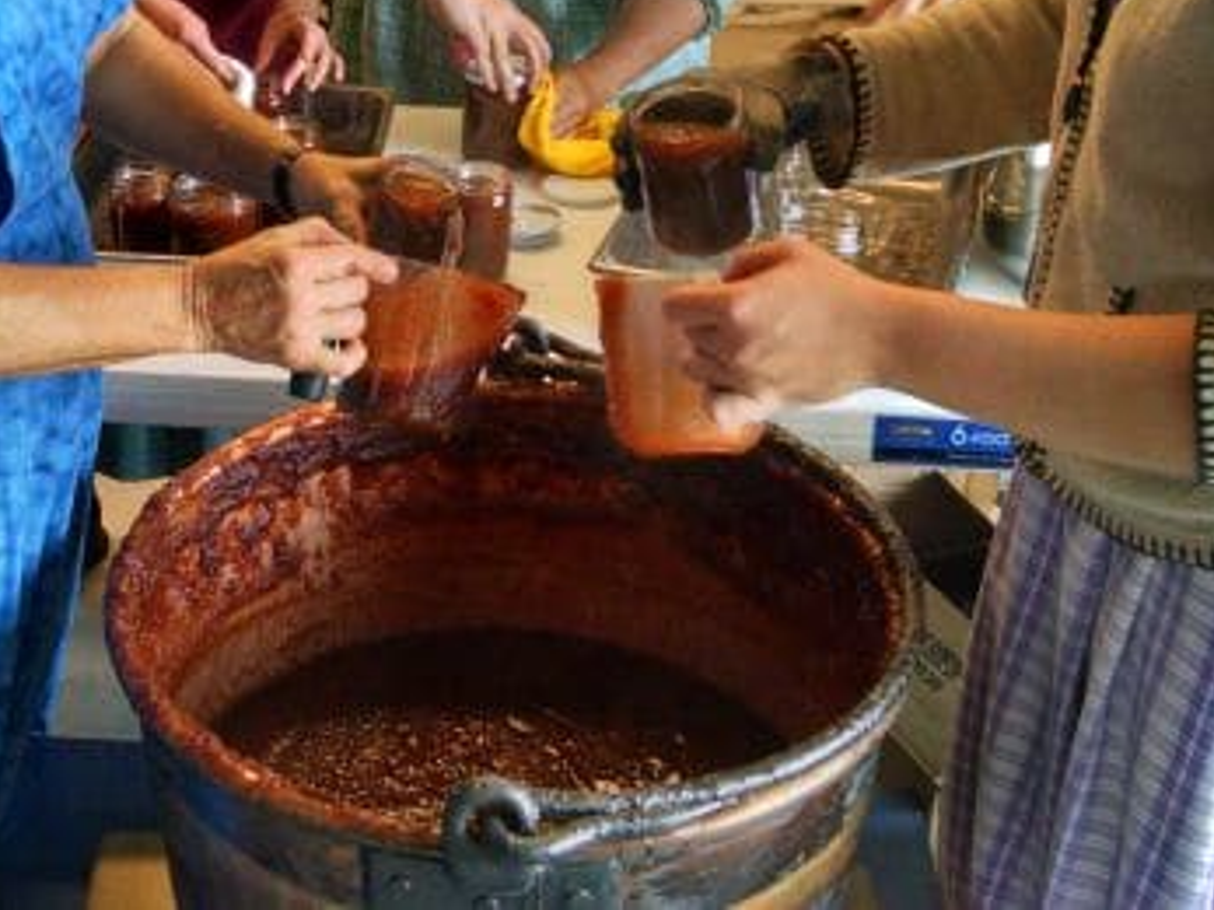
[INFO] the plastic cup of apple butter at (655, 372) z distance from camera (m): 1.98
